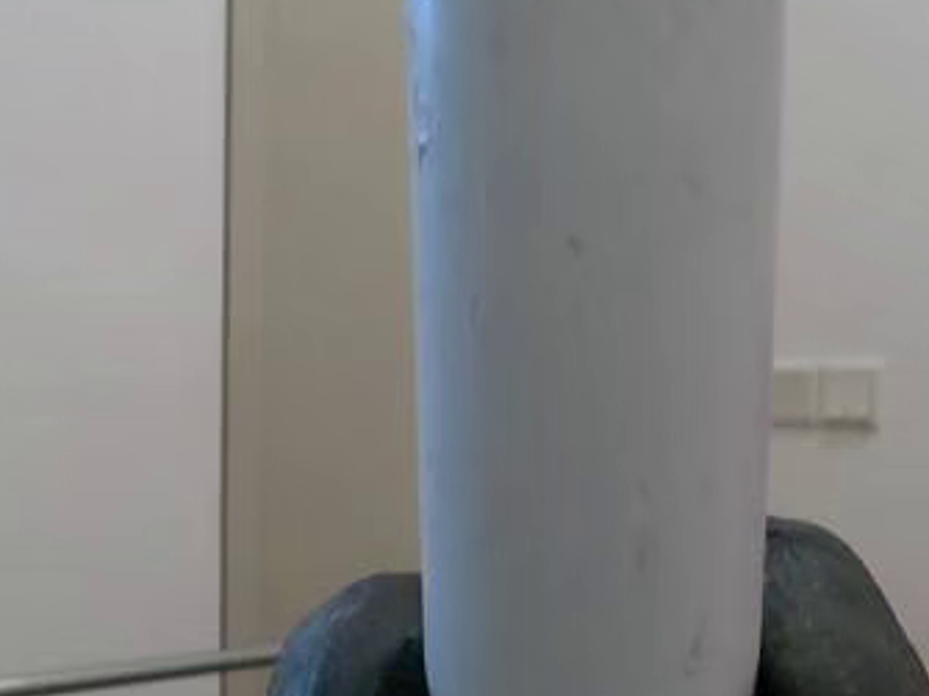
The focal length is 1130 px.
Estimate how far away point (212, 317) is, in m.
1.059
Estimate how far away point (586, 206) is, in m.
0.061
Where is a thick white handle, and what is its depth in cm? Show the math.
Position in the image: (594, 386)
Edge pixels: (420, 400), (769, 400)
Size in pixels = 769 - 420 = 349 px
Real size ≈ 2.1 cm
Depth = focal length · real size / size in pixels = 1130 · 2.1 / 349 = 6.8 cm
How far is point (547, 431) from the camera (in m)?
0.063
